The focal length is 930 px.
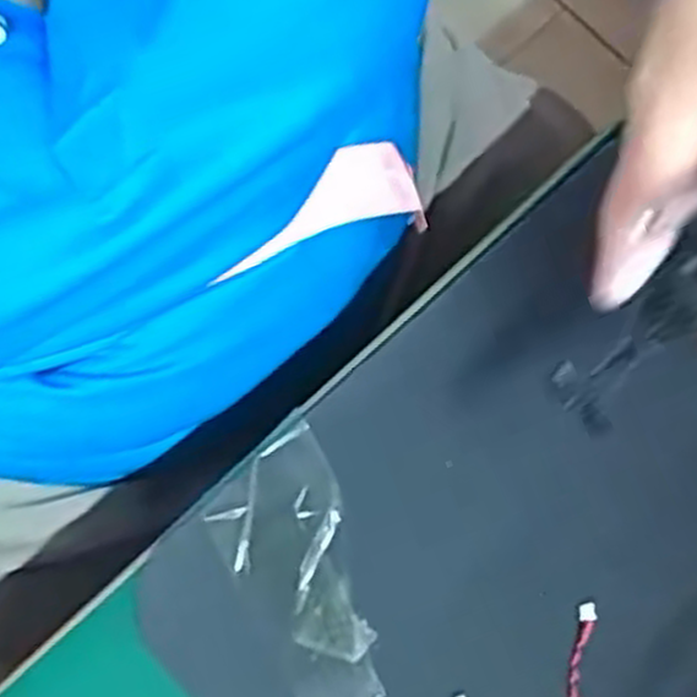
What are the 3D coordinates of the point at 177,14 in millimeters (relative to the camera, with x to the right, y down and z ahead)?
(-45, -88, 249)

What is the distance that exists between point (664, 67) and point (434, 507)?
0.497 ft

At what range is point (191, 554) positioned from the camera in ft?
1.00

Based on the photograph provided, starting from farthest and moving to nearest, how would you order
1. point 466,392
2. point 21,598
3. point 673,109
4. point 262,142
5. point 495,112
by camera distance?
point 495,112 → point 21,598 → point 466,392 → point 262,142 → point 673,109

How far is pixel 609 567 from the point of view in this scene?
29.8 cm

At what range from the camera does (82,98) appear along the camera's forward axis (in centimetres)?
24.5

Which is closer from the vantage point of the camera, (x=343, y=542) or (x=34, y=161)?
(x=34, y=161)

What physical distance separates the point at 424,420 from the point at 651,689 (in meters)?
0.11

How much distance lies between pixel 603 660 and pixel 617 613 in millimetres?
16

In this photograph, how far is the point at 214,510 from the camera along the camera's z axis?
30.7cm

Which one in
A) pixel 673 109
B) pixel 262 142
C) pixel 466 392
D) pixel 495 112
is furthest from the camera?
pixel 495 112

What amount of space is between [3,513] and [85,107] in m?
0.27

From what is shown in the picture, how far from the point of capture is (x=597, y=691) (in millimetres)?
286

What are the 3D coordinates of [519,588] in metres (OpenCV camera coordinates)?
(0.055, 0.077, 0.297)

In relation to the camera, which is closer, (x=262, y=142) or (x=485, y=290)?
(x=262, y=142)

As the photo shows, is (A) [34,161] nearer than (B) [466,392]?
Yes

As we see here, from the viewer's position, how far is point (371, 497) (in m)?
0.31

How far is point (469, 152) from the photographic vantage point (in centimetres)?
48.3

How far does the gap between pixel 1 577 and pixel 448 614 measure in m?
0.25

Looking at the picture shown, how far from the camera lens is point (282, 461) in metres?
0.31

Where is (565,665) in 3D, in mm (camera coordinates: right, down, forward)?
(69, 100, 290)

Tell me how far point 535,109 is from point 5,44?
1.146ft

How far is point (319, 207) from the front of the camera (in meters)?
0.37
